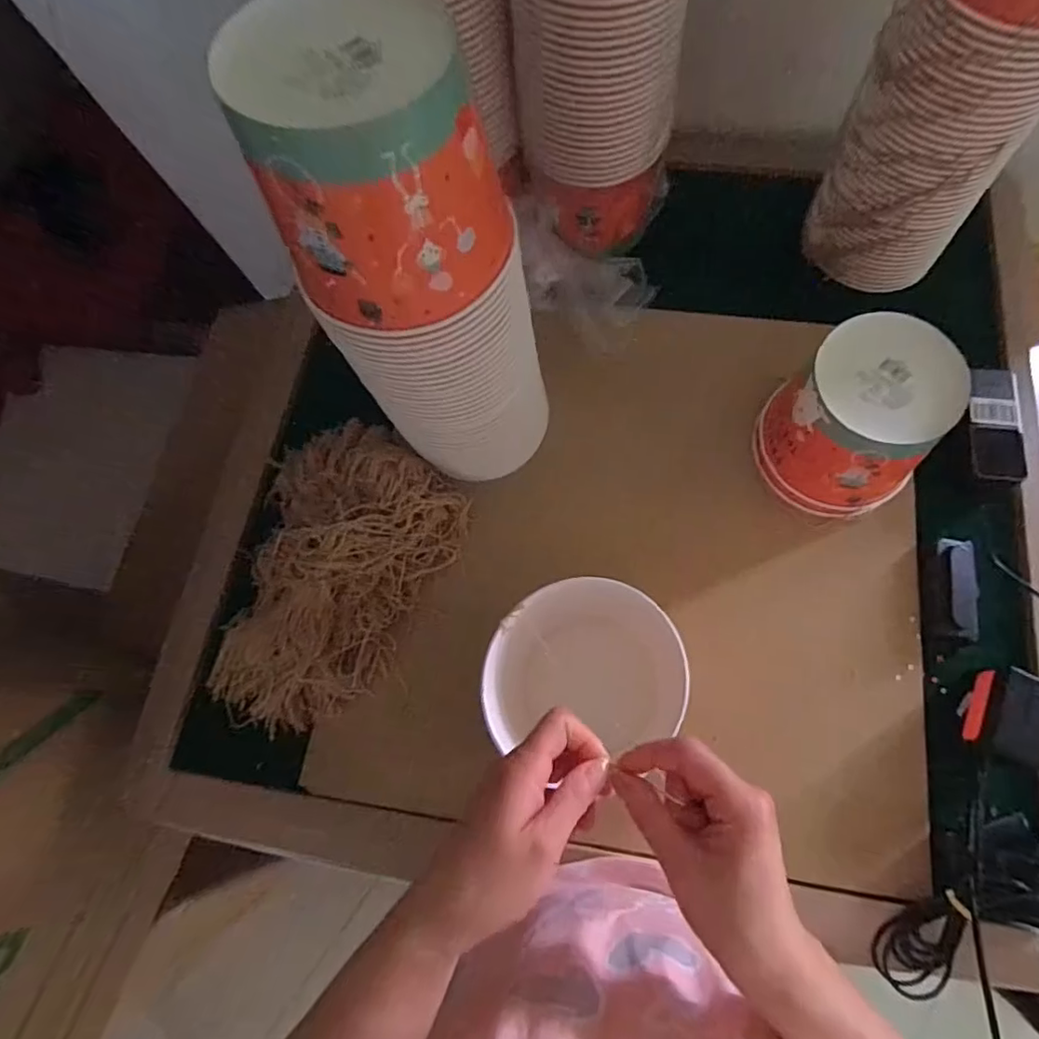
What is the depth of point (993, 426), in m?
0.605
